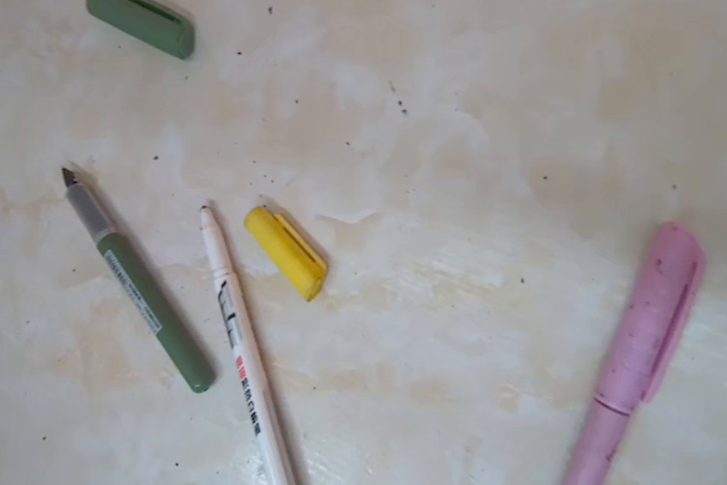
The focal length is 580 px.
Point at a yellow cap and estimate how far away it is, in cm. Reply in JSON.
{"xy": [277, 235], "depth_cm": 23.1}
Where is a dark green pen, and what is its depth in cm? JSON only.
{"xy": [117, 250], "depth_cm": 25.8}
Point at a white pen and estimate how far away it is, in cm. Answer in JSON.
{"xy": [231, 303], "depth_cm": 23.8}
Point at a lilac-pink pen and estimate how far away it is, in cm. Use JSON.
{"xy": [672, 271], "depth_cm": 18.1}
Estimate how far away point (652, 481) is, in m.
0.190
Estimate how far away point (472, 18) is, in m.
0.216
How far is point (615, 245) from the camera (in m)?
0.196
